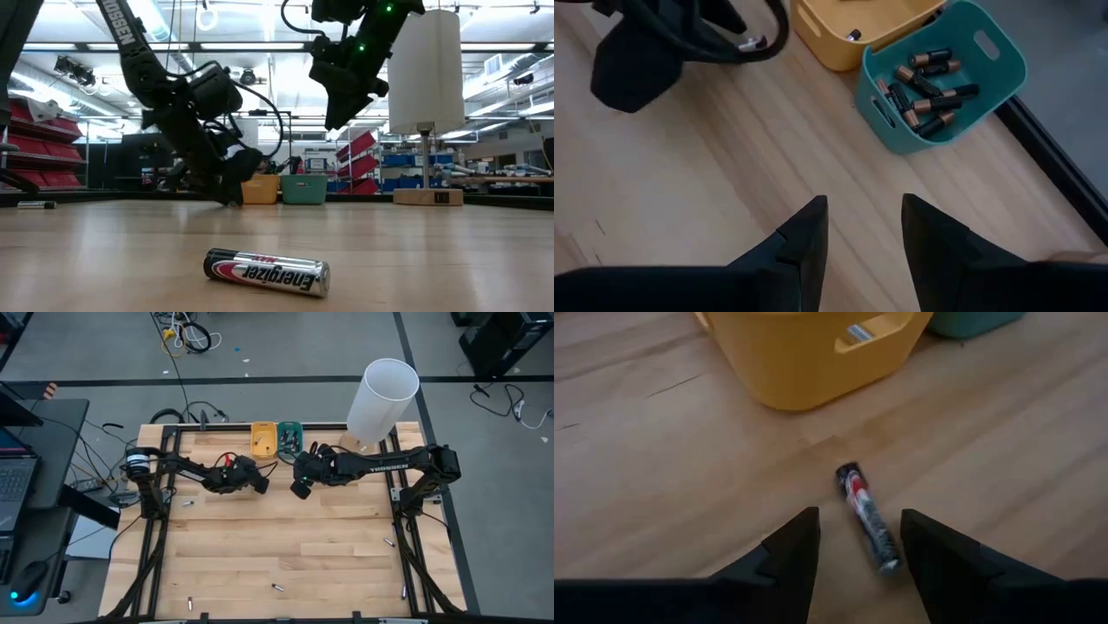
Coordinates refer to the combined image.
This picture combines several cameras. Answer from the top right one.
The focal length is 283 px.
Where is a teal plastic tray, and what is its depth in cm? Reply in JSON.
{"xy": [991, 86], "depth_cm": 28.3}
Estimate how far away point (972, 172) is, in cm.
28.8
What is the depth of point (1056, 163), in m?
0.295
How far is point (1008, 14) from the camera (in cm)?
155.2
